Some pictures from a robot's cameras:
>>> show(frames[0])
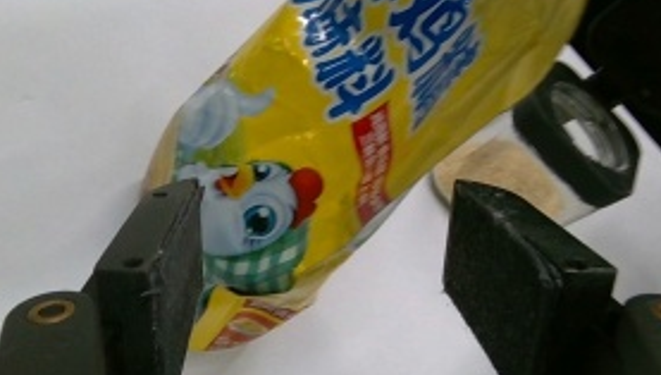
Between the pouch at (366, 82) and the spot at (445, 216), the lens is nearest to the pouch at (366, 82).
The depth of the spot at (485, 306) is 3.7 in.
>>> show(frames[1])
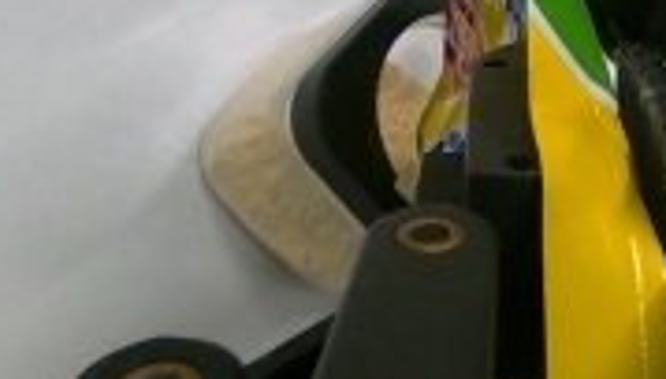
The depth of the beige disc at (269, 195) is 9.6 in.
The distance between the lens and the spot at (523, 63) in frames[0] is 6.1 in.
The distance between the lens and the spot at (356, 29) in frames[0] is 6.0 in.
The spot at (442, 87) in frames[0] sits 5.8 in from the camera.
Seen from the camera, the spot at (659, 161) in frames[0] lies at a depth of 21.2 in.
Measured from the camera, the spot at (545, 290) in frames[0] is 3.0 in away.
